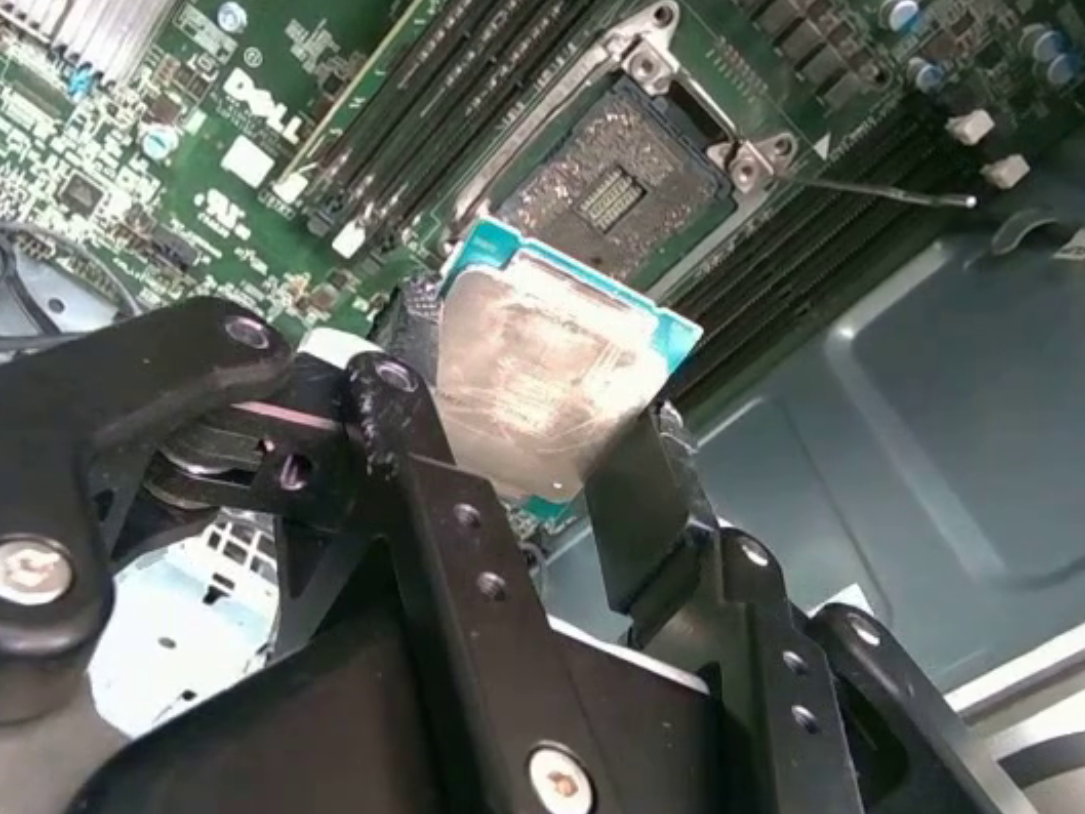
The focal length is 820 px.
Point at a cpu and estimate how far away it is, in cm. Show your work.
Pixel: (542, 368)
Edges: (441, 301), (623, 424)
Apparent span = sqrt((623 - 441)**2 + (424 - 301)**2) = 220 px
Actual span ~ 4.0 cm
Depth = focal length * actual span / apparent span = 820 * 4.0 / 220 = 14.9 cm
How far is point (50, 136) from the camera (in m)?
0.254
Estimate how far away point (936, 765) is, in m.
0.094
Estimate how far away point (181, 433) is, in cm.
9.8
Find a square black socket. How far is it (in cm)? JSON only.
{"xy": [614, 163], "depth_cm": 25.3}
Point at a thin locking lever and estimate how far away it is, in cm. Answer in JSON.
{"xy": [891, 191], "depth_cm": 25.5}
